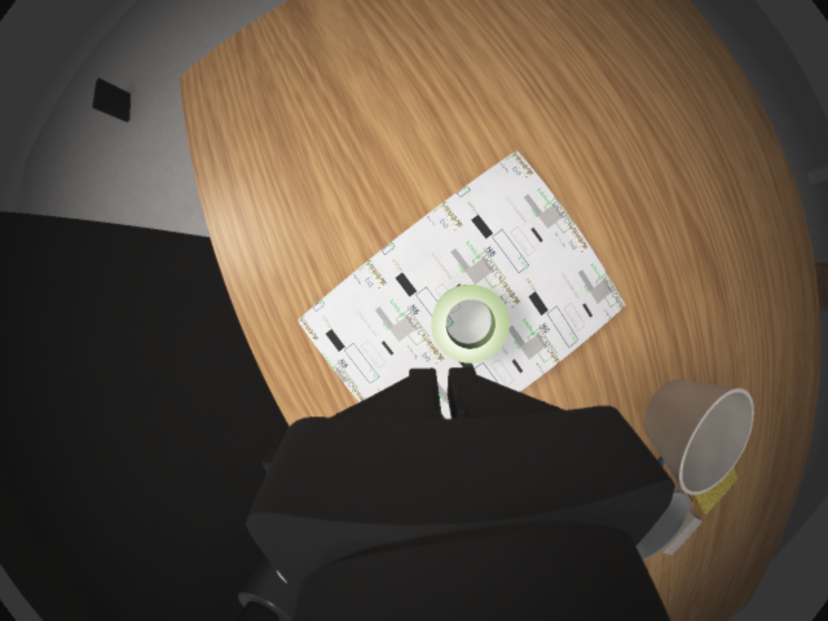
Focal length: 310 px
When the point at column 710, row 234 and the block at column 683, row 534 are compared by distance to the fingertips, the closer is the point at column 710, row 234.
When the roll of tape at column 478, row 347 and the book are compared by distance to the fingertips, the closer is the roll of tape.
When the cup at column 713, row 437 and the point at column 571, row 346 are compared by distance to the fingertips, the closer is the point at column 571, row 346.
